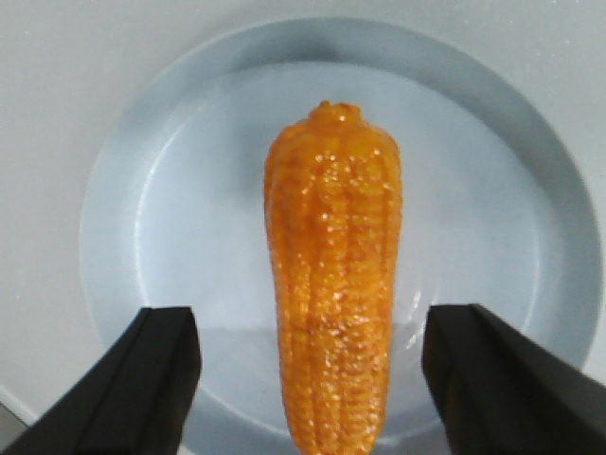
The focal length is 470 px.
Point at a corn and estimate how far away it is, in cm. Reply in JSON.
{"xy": [333, 185], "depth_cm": 12.5}
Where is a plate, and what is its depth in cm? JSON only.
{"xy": [499, 234], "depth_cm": 16.7}
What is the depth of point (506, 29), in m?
0.151
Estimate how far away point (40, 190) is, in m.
0.199
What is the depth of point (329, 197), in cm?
12.5
